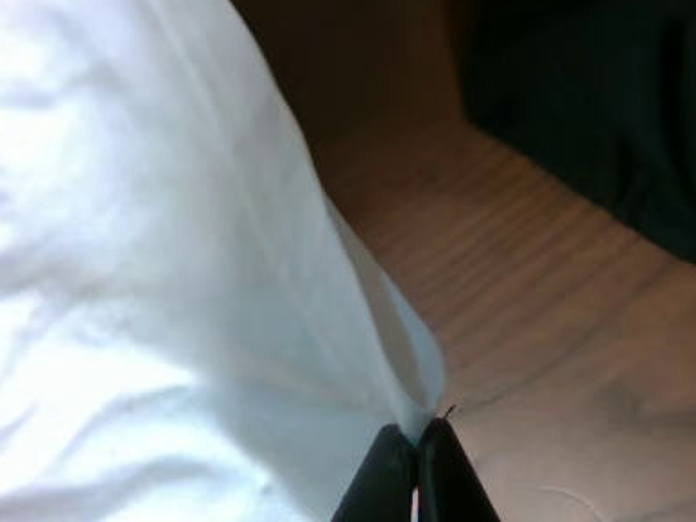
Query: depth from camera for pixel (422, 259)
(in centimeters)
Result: 20.1cm.
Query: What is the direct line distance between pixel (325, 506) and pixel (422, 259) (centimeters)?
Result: 8.8cm.
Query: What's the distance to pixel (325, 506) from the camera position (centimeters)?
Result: 19.5cm.
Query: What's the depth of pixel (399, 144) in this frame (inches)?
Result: 7.9in.
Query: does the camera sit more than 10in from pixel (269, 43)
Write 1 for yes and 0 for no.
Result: 0
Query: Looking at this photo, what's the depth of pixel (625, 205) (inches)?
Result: 7.0in.
